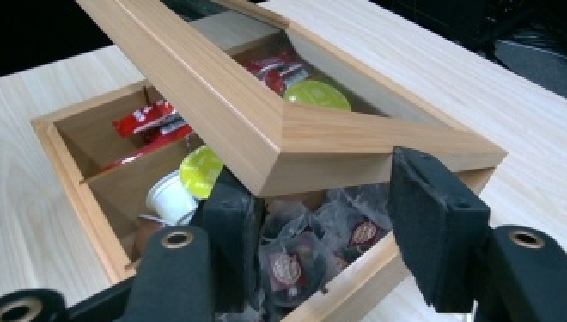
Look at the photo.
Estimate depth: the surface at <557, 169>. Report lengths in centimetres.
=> Approximately 35.0 cm.
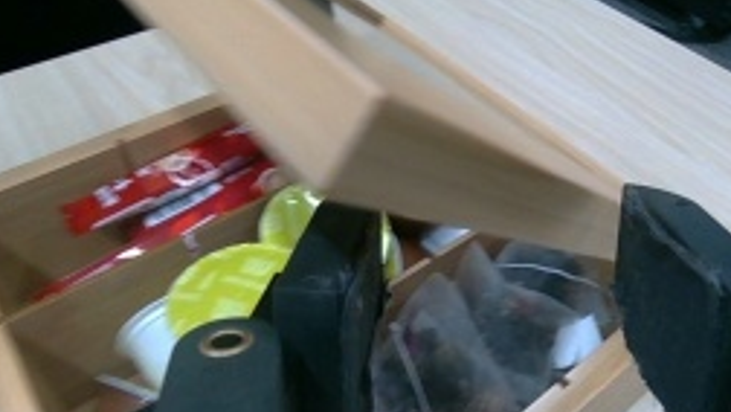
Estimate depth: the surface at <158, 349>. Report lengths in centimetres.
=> Approximately 25.0 cm.
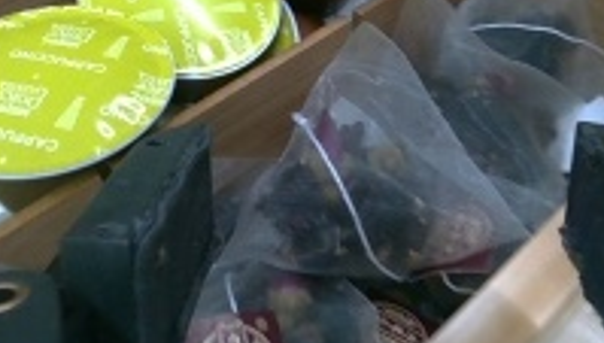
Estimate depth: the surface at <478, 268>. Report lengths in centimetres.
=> Approximately 13.3 cm.
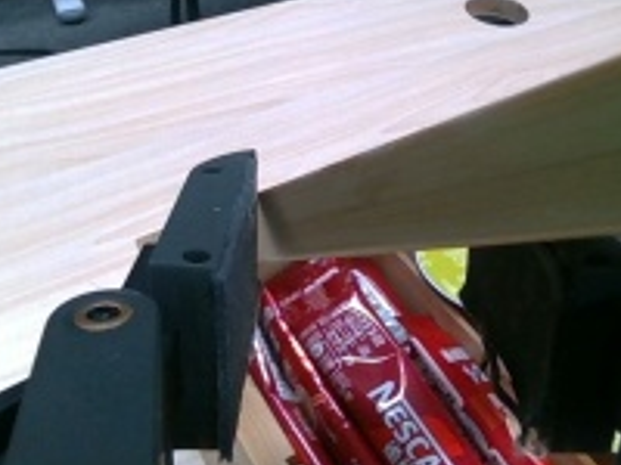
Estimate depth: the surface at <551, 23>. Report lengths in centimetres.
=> Approximately 50.8 cm.
